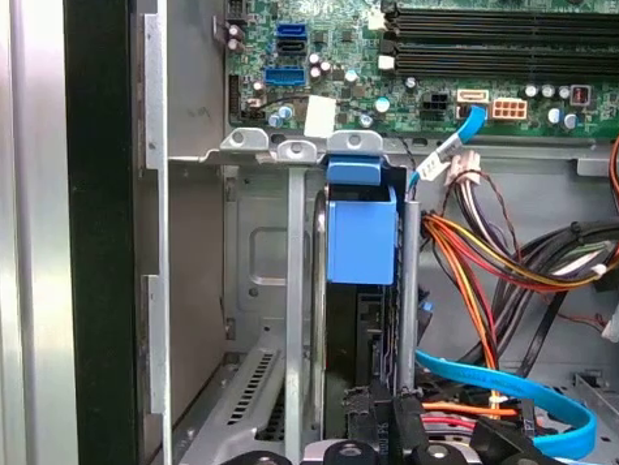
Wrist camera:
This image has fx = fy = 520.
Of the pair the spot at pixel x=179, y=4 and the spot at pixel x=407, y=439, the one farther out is the spot at pixel x=179, y=4.
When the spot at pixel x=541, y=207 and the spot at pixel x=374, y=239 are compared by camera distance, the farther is the spot at pixel x=541, y=207.
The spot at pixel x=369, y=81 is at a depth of 11.4 in.
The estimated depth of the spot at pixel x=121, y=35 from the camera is 5.7 in.
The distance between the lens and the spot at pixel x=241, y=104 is 11.7 in.
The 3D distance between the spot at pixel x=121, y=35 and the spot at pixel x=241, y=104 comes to 6.1 in.
